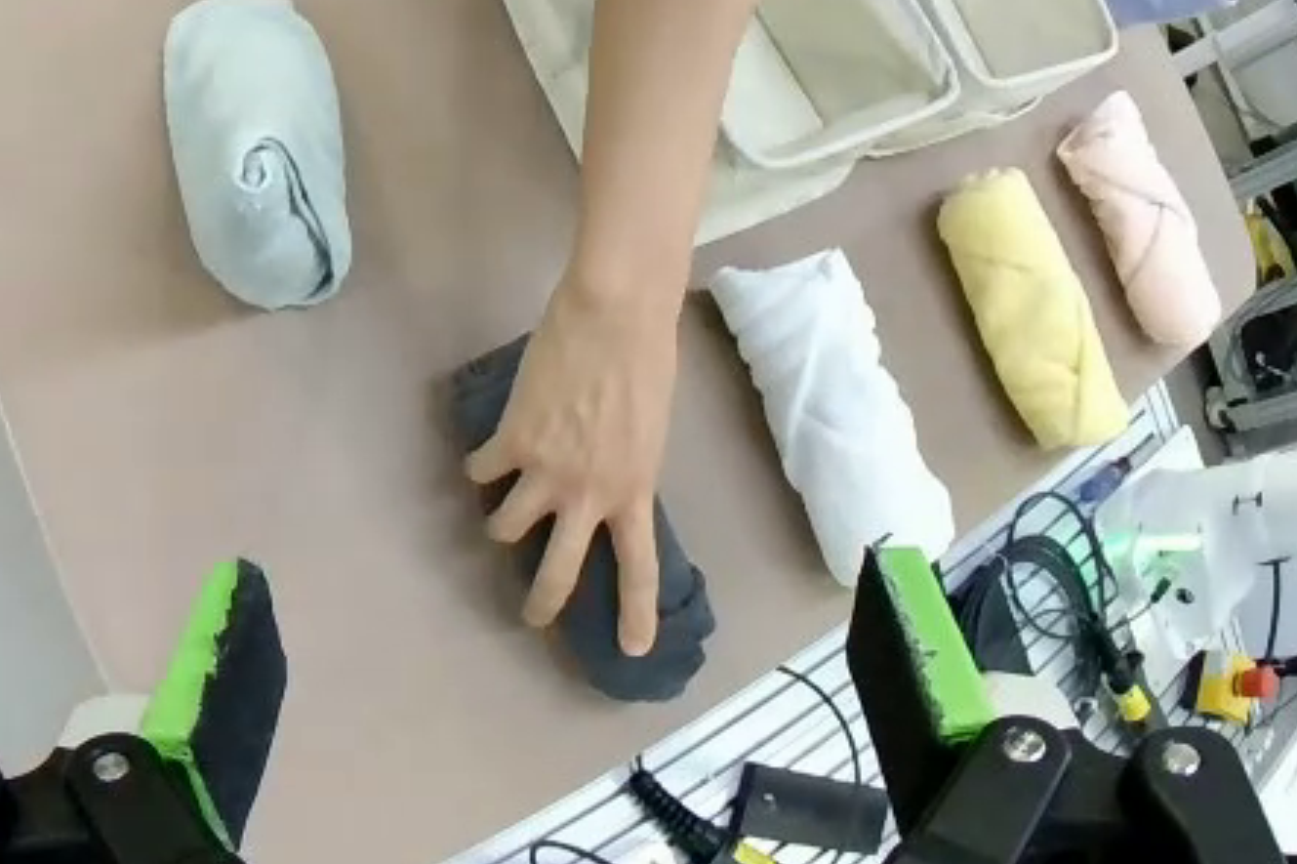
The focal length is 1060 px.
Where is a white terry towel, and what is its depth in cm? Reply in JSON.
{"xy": [797, 317], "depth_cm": 62.5}
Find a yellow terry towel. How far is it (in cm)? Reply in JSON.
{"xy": [1026, 294], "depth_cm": 72.8}
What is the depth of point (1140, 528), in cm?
98.9
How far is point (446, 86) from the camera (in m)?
0.651
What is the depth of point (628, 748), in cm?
58.5
